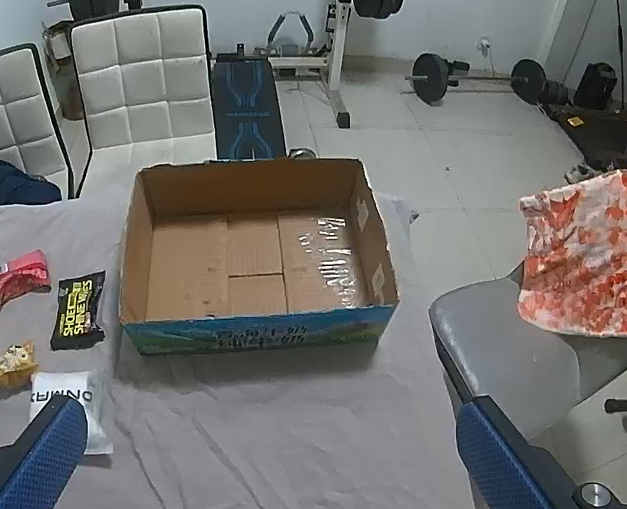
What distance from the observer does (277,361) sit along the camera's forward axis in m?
0.57

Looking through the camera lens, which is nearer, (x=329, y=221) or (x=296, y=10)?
(x=329, y=221)

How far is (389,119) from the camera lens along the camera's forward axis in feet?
7.29

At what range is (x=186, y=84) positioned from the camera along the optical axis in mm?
1194

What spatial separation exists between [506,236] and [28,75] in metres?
1.85

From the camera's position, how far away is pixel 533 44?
97.59 inches

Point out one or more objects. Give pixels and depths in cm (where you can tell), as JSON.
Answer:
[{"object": "white pouch", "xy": [74, 388]}, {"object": "orange-patterned cloth", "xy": [610, 262], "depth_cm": 86.1}, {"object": "box", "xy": [257, 259], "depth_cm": 66.1}]

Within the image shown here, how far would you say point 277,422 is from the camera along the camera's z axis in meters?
0.52

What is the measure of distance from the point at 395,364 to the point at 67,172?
1.11 meters

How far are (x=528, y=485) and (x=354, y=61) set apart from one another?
268.0 centimetres

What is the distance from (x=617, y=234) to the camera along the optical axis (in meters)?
0.84

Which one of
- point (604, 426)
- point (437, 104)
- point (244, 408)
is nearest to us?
point (244, 408)

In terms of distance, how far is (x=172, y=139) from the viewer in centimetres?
130.1

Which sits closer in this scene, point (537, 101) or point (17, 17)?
point (17, 17)

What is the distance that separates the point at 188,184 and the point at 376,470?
18.91 inches

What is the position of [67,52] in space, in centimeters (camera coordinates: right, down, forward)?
(-117.7, -101.4, 176.5)

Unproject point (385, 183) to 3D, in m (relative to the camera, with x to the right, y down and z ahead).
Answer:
(0.316, -0.307, 1.899)

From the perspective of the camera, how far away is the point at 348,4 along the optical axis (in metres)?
1.89
